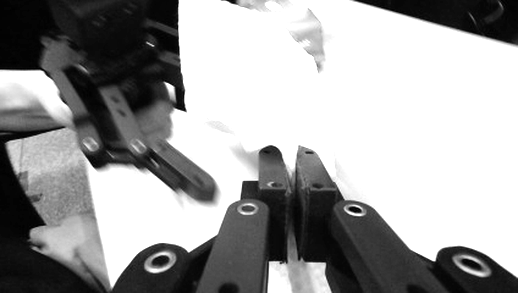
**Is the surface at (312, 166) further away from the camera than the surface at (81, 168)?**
No.

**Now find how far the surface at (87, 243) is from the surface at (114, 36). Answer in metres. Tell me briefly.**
Close to 0.263m.

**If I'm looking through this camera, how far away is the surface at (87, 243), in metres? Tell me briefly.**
About 0.311m.

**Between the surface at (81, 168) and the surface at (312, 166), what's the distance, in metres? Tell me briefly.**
Around 1.406m.

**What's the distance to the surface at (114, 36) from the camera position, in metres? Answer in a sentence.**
It's about 0.160m away.

